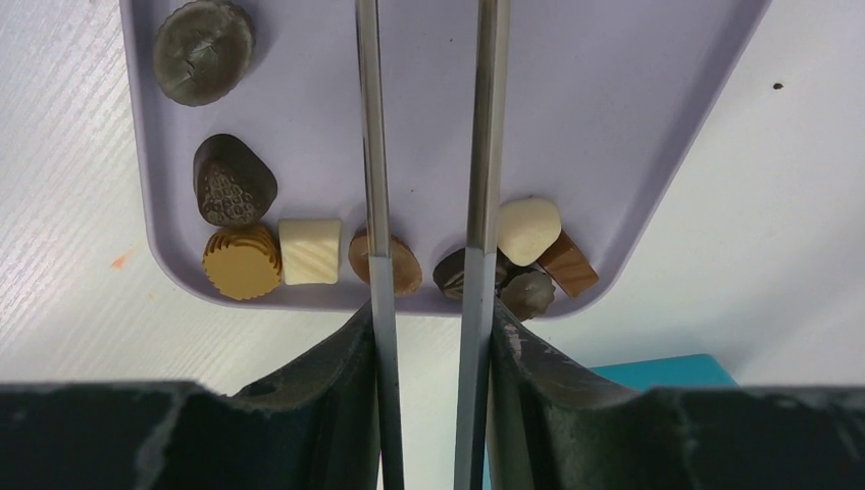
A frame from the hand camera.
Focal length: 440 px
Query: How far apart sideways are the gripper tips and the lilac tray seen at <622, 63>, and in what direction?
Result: Approximately 0.08 m to the right.
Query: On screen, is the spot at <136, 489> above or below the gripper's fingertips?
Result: The spot at <136, 489> appears below the gripper's fingertips in the picture.
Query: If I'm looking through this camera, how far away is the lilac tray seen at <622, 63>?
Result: It's about 0.18 m away.
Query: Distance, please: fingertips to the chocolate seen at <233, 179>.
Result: 0.09 m away.
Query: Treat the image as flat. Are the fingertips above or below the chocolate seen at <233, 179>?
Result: In the image, the fingertips are below the chocolate seen at <233, 179>.
